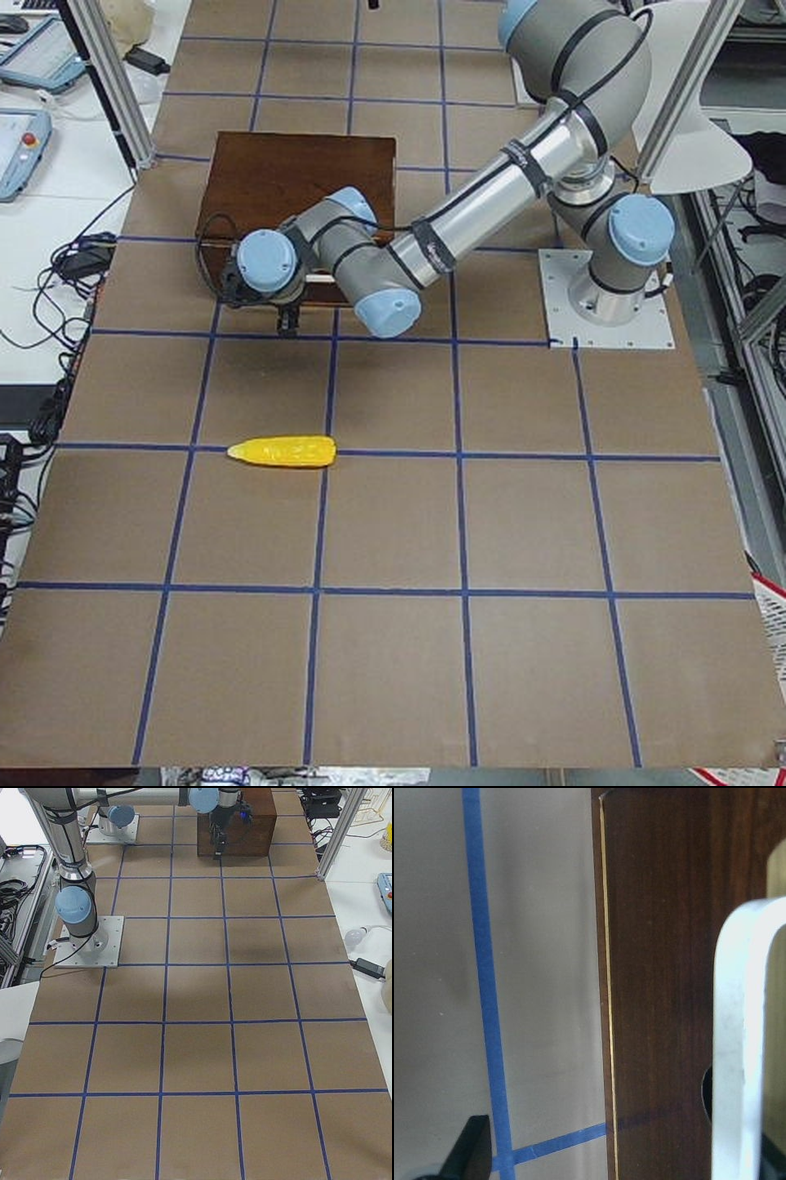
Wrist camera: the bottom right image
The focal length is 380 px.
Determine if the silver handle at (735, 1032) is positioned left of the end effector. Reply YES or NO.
NO.

